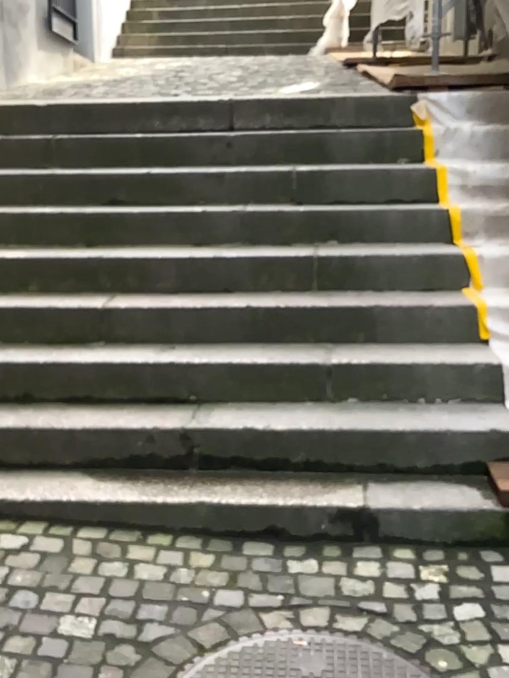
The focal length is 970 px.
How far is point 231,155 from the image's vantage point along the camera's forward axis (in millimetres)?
4970

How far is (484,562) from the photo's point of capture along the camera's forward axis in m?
2.86

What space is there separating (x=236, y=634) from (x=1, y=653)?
2.00 ft

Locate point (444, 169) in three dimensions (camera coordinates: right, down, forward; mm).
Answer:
(905, -809, 4676)

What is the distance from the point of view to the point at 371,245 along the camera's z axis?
171 inches

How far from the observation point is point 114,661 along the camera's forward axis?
95.4 inches

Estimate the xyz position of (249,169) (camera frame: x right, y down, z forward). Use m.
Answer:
(-0.02, -0.85, 4.87)

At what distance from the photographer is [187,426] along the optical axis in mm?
3419

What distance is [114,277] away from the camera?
13.9 ft

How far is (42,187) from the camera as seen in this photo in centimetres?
479

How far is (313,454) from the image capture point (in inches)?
131

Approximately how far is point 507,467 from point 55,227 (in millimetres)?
2424

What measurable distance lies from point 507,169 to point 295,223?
3.48ft

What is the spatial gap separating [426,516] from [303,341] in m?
0.99

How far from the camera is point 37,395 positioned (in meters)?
3.63

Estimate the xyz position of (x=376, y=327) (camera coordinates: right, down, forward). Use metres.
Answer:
(0.48, -0.05, 3.87)
